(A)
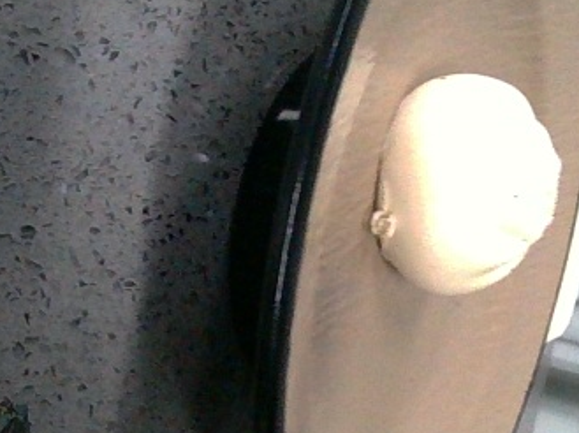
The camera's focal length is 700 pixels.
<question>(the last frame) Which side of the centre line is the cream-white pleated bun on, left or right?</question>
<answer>right</answer>
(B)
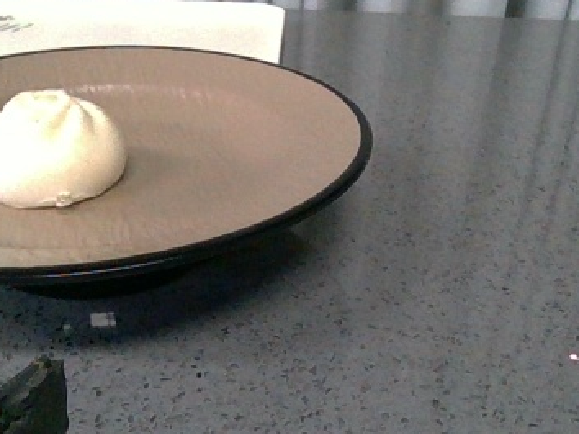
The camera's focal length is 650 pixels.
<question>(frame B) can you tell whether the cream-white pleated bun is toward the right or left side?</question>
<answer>left</answer>
